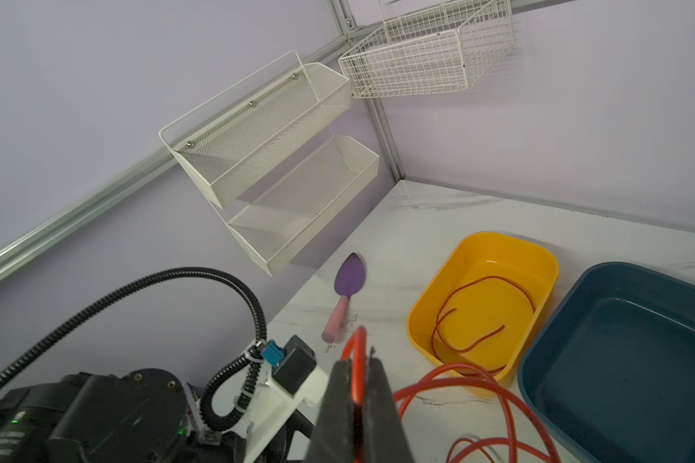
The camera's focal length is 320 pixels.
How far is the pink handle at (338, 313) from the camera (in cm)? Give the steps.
Actual size ≈ 9.6 cm
Opposite edges: (325, 342), (347, 297)
Size in the image = √((347 − 325)² + (342 − 297)²) = 50 px
Depth = focal length × actual size ÷ size in the image = 320 × 9.6 ÷ 50 = 61.4 cm
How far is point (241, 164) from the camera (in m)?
0.505
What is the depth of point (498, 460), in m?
0.388
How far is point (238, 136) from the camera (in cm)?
62.9
